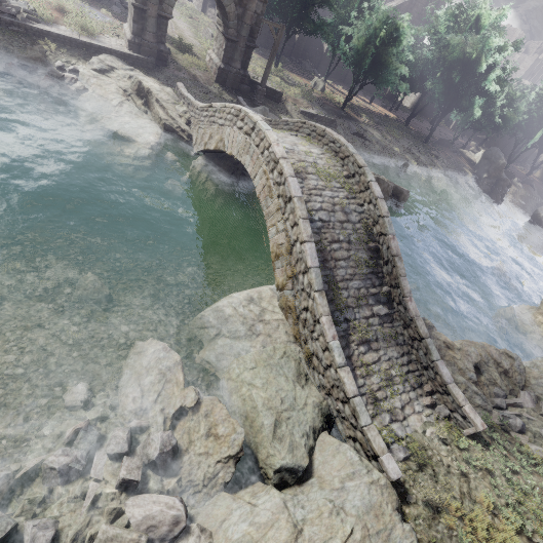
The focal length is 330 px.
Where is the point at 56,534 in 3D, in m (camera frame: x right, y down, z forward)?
(-3.54, 4.33, 5.09)

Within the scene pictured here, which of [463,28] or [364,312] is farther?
[463,28]

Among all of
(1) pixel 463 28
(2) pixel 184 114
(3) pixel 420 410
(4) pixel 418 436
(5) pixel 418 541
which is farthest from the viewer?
(1) pixel 463 28

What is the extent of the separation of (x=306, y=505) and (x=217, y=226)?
11.2 meters

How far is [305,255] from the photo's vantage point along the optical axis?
31.2ft

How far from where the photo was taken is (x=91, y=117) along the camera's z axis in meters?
15.7

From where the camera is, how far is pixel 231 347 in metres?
9.49

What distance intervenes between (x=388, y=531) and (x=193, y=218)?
12552mm

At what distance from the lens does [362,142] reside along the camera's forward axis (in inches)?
1199

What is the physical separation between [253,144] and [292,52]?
119 ft

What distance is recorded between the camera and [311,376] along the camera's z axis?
9.57 m

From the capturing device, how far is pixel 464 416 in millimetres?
9780

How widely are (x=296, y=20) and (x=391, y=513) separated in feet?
115

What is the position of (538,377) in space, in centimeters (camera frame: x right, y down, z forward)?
(1011, 405, 1303)

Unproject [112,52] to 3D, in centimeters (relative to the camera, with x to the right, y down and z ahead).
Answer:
(-909, -1241, 1851)

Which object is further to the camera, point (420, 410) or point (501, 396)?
point (501, 396)

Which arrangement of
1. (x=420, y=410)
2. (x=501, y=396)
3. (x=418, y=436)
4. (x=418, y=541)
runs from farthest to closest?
(x=501, y=396)
(x=420, y=410)
(x=418, y=436)
(x=418, y=541)

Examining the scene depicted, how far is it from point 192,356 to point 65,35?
1906cm

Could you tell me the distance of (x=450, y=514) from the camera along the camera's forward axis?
7.57m

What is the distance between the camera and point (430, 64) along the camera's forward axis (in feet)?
121

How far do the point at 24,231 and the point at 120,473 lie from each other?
29.2ft

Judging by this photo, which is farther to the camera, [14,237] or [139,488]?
[14,237]

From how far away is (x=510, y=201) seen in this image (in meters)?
46.6
